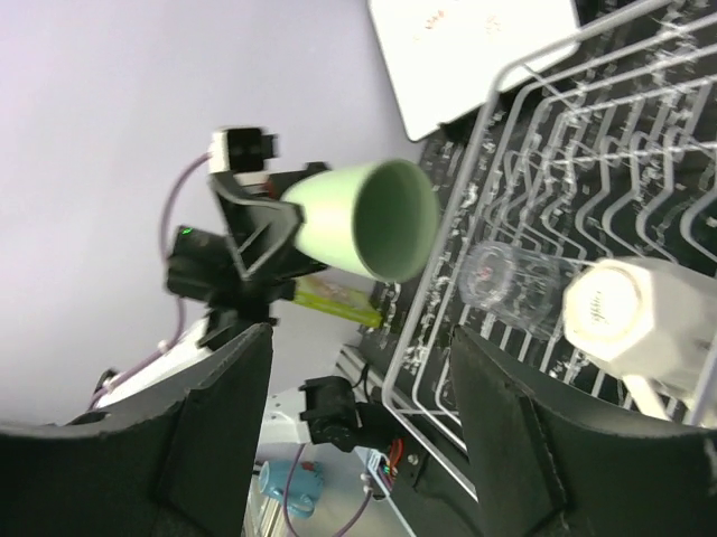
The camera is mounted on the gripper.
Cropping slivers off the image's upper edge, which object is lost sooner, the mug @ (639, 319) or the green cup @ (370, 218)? The green cup.
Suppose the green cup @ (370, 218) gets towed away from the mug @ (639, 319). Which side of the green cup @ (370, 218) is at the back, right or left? Right.
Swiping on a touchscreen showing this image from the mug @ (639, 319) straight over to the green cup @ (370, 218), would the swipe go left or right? Left.
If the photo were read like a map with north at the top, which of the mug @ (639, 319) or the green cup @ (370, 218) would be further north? The green cup.
